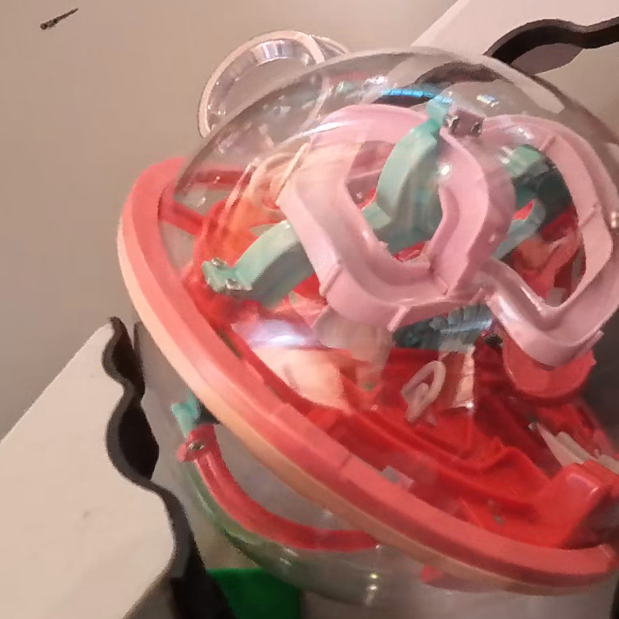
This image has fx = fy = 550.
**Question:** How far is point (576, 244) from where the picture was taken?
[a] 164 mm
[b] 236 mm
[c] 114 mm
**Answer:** c

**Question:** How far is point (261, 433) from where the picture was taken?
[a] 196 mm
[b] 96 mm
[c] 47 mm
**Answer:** b

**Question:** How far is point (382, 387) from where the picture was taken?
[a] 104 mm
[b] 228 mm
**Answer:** a

